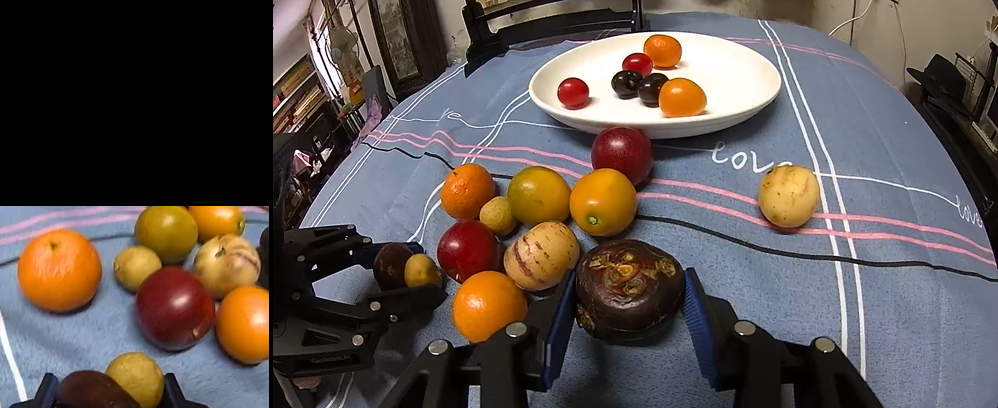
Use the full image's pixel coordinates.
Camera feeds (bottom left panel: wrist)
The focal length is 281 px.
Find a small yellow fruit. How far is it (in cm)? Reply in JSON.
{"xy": [136, 386], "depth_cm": 10.2}
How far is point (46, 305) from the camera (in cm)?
13.7
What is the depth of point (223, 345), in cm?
12.9
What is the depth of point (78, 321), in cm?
14.6
